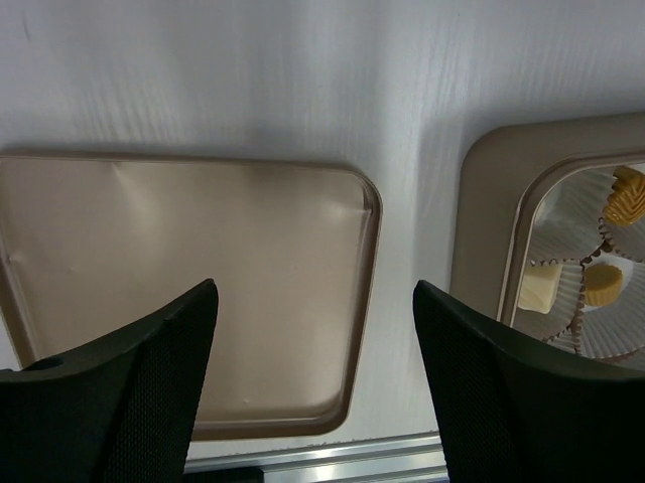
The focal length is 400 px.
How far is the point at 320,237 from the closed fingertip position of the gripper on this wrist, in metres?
0.06

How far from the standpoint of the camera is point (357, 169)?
19.3 centimetres

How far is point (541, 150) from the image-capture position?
0.16 m

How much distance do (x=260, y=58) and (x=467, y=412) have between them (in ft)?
0.49

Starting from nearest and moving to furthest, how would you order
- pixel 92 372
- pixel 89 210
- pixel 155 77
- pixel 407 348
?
1. pixel 92 372
2. pixel 155 77
3. pixel 89 210
4. pixel 407 348

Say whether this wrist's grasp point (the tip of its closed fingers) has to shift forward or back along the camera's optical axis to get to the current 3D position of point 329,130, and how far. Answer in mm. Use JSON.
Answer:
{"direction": "forward", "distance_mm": 33}

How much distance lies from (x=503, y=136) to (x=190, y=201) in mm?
150

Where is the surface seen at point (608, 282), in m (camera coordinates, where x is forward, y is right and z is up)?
(0.226, 0.164, -0.022)

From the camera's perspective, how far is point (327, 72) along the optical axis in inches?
6.72

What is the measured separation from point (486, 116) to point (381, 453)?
0.836 feet

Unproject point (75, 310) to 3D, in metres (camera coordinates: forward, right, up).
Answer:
(0.210, -0.133, -0.036)

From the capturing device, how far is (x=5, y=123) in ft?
0.54

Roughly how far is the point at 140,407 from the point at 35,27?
153 mm

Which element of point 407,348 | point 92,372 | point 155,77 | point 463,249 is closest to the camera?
point 92,372

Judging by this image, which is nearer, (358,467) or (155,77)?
(155,77)

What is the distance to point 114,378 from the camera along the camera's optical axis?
74 millimetres

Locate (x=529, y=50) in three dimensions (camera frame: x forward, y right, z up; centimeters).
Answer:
(17.6, 9.3, 8.7)

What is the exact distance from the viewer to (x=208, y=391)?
248mm

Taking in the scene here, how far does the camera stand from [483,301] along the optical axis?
195mm

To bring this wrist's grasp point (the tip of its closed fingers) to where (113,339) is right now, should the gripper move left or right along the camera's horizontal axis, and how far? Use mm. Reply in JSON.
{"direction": "left", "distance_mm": 46}

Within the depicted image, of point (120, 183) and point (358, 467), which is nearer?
point (120, 183)

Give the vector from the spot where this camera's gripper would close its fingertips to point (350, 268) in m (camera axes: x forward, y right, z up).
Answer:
(0.068, 0.018, 0.005)

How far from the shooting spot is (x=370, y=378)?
262 millimetres

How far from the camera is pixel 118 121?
169 mm

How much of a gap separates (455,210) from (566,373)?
153 mm

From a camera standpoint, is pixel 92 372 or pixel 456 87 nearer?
pixel 92 372

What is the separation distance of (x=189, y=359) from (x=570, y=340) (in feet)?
0.72
